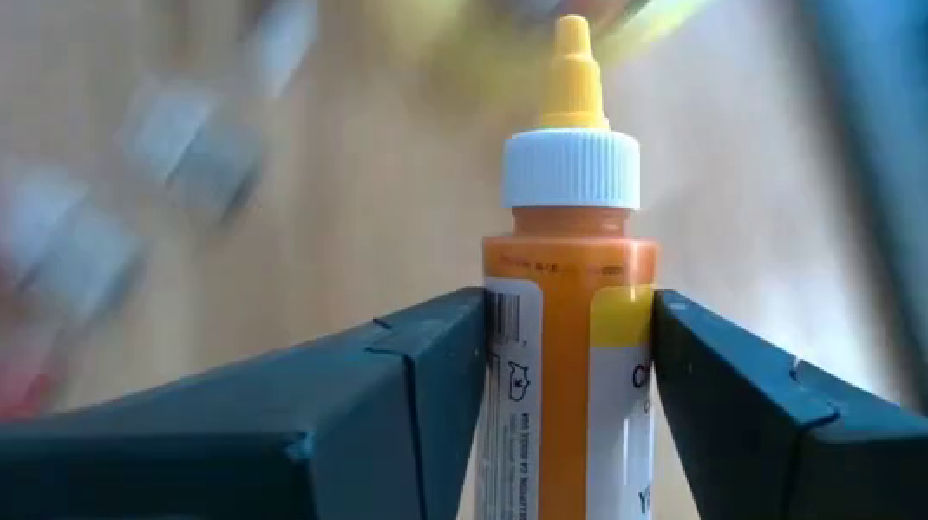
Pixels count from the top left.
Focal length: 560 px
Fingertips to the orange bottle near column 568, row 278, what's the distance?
approx. 20 mm
